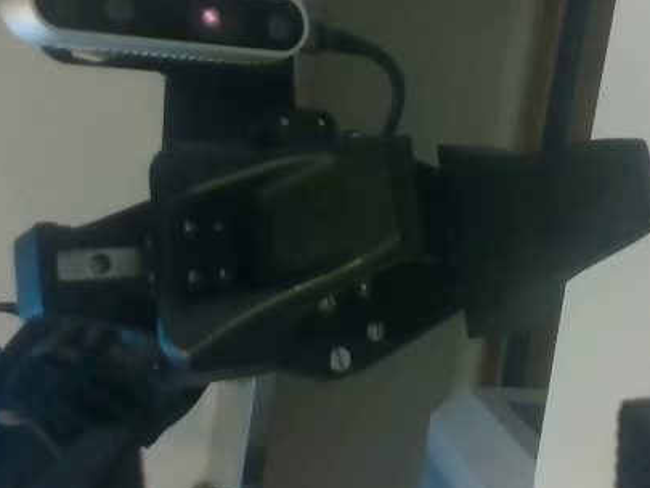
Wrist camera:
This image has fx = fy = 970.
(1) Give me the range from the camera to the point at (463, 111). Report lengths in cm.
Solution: Estimated at 98.2 centimeters.
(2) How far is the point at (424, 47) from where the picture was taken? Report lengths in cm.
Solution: It's roughly 95.4 centimeters from the lens.
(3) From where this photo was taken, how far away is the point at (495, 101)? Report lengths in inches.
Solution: The depth is 38.8 inches.
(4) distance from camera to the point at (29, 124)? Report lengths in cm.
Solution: I'd estimate 87.5 centimeters.
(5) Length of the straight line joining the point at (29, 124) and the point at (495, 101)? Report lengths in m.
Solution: Around 0.450 meters, point to point.
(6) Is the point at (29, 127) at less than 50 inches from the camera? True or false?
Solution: True.
